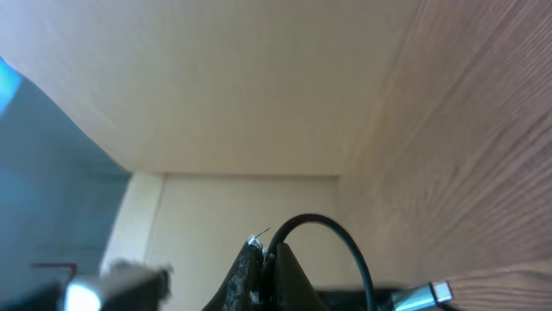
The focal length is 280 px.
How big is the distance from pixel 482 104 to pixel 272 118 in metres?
0.449

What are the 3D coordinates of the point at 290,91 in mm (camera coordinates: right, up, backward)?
(35, 134, -599)

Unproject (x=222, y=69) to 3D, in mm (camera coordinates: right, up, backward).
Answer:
(-101, 165, -548)

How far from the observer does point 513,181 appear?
0.865 feet

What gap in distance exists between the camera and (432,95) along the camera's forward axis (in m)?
0.398

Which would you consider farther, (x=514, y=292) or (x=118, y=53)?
(x=118, y=53)

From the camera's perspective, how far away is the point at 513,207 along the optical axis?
0.264 metres

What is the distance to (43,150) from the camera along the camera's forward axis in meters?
2.035

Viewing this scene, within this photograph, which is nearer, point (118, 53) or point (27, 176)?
point (118, 53)

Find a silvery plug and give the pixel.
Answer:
[423,296]

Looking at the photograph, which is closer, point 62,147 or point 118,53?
point 118,53

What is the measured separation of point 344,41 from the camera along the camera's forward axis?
0.488 m

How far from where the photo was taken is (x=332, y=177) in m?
0.982

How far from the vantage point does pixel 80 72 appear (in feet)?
1.843

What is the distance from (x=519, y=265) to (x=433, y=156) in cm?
17.1

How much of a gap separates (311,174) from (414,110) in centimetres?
52.5

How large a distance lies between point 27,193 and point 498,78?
2.583 metres

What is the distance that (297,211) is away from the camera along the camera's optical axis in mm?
976
